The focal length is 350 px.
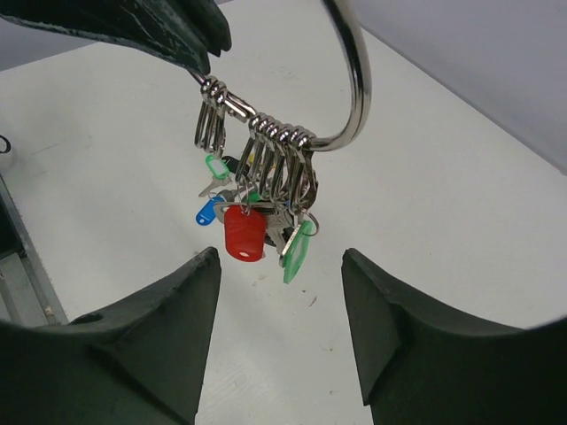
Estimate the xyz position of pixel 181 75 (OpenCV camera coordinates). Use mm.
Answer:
(-181, -244, 601)

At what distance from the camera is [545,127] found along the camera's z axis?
0.570 metres

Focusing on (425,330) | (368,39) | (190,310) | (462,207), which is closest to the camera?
(425,330)

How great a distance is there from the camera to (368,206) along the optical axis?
1.602ft

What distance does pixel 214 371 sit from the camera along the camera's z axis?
14.25 inches

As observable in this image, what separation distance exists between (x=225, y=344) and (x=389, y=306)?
1.077 feet

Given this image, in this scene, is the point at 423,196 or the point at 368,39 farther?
the point at 368,39

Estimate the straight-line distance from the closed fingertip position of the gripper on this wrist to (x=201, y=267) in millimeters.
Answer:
42

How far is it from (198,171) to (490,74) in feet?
1.729

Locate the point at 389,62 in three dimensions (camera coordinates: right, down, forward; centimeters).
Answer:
(20.5, -29.9, 67.2)

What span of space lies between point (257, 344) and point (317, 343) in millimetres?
67

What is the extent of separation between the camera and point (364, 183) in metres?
0.509

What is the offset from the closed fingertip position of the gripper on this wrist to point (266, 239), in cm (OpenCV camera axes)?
(-0.9, -0.4, 3.7)

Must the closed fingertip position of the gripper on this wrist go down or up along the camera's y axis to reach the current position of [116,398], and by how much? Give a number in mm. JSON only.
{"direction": "down", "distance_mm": 16}

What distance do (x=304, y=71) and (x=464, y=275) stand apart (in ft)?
1.444

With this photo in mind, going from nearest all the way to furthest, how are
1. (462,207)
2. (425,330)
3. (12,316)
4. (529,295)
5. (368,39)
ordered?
(425,330) < (12,316) < (529,295) < (462,207) < (368,39)

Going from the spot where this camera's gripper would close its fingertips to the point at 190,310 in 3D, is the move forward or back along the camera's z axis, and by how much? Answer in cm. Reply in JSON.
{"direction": "back", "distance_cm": 4.7}

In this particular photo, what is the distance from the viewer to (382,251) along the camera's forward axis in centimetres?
45.2

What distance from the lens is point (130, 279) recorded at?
0.405 meters

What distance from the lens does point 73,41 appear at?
64.6cm

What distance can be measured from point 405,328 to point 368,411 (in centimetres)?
4.7

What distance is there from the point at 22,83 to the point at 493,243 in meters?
0.769

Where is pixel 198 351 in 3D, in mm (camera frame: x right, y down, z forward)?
(-28, 45, 112)

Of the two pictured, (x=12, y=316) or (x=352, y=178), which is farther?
(x=352, y=178)

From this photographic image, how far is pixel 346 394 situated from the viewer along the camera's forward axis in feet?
1.183

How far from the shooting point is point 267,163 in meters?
0.131

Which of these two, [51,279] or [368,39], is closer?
[51,279]
